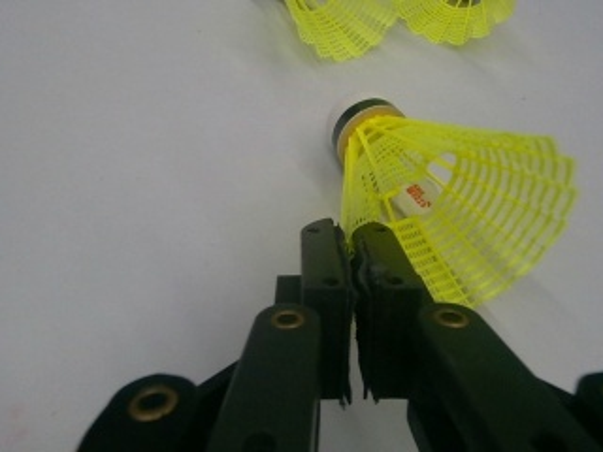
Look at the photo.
> What distance separates the point at <123, 279> from the point at <244, 44>? In centimetres, please. Digits only.
12.6
> Can you tell if the point at <123, 279> is closer to the camera than the point at <130, 31>? Answer yes or no.
yes
> Let me know whether the point at <389, 424> is farther from the camera than 4.9 centimeters. Answer yes or no.
yes
> What's the range from the camera to the point at <264, 189>? In centimetres, please. Digits only.
14.6
> What's farther from the viewpoint: the point at <129, 193> or the point at <244, 44>?
point at <244, 44>
> Report the depth value at the point at <456, 232>. In centimetres, please. Digits only.
12.3
> How far is the point at <264, 189> from the point at <456, 232>? In centimetres, please. Digits only.
6.6
